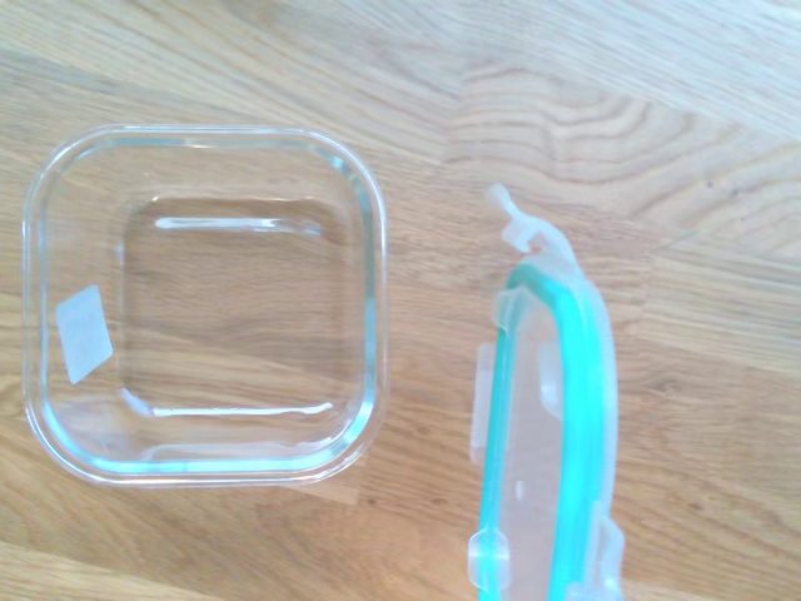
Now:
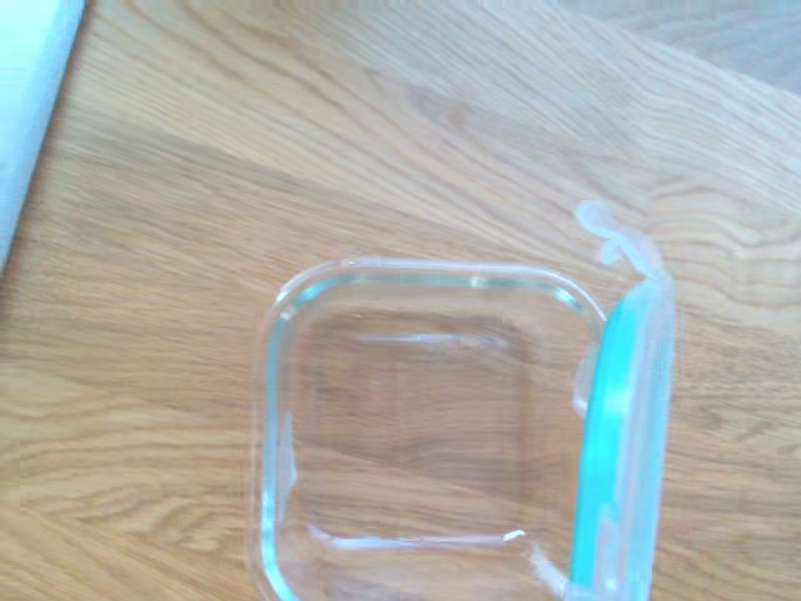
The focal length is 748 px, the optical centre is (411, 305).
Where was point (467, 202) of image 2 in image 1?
[278, 94]
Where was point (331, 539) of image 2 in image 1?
[148, 412]
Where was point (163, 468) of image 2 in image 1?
out of view
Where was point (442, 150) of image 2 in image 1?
[252, 47]
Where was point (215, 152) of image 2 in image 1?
[43, 61]
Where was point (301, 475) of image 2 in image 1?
[120, 353]
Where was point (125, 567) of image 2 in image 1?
out of view
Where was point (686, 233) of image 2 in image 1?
[499, 114]
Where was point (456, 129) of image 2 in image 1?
[264, 27]
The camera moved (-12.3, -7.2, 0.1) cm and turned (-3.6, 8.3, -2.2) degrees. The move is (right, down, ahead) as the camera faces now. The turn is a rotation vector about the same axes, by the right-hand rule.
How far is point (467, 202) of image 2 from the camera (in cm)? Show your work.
Match in image 1: (278, 94)
Lens distortion: small
Corrected for the turn = (278, 94) rotated by (3.6, -8.3, 2.2) degrees = (168, 26)
Shift in x = 168 - 467 = -299 px
Pixels from centre = 168 - 411 = -243 px
Depth = (focal length * move right - pixels from centre * move ahead) / shift = (748 * (-12.3) - (-243) * 0.1) / (-299) = (-9200.4 - (-24.3)) / (-299) = -9176.1 / (-299) = 30.7 cm
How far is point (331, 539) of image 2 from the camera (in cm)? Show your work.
Match in image 1: (148, 412)
Lens distortion: small
Corrected for the turn = (148, 412) rotated by (3.6, -8.3, 2.2) degrees = (18, 357)
Shift in x = 18 - 331 = -313 px
Pixels from centre = 18 - 411 = -393 px
Depth = (focal length * move right - pixels from centre * move ahead) / shift = (748 * (-12.3) - (-393) * 0.1) / (-313) = (-9200.4 - (-39.3)) / (-313) = -9161.1 / (-313) = 29.3 cm
